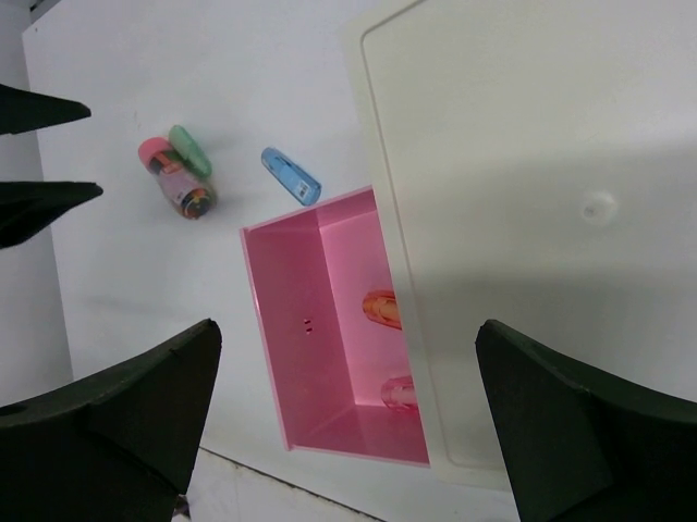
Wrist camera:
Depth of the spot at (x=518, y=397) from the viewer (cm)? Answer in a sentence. Judging by eye, the spot at (x=518, y=397) is 11.3 cm from the camera.
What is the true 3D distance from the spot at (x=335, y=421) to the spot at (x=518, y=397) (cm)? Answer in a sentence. The actual distance between the spot at (x=335, y=421) and the spot at (x=518, y=397) is close to 21.7 cm.
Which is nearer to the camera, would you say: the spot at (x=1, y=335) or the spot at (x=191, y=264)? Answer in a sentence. Between the spot at (x=1, y=335) and the spot at (x=191, y=264), the one closer to the camera is the spot at (x=191, y=264).
